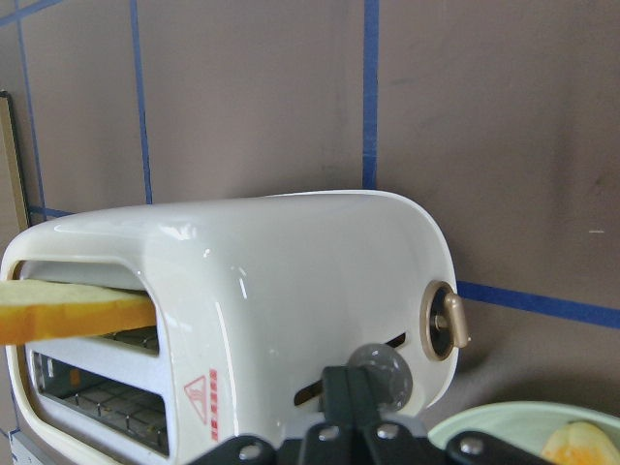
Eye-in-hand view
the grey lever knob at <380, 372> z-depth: 6.0 in
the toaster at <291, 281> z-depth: 6.0 in
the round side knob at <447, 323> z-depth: 8.5 in
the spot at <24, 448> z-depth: 30.4 in
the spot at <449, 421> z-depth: 9.9 in
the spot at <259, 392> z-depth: 5.3 in
